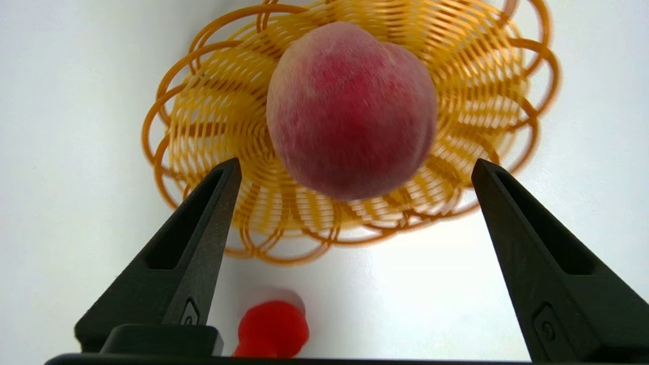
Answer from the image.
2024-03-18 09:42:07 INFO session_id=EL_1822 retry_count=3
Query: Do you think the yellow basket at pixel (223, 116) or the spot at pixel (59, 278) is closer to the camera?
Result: the yellow basket at pixel (223, 116)
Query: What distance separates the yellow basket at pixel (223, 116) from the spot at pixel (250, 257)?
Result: ~104 mm
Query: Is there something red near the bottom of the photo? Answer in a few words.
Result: Yes, there is.
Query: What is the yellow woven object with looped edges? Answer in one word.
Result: Basket
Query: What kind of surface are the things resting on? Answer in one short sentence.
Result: They are on a plain white surface.
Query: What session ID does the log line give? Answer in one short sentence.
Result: The session ID is EL_1822.
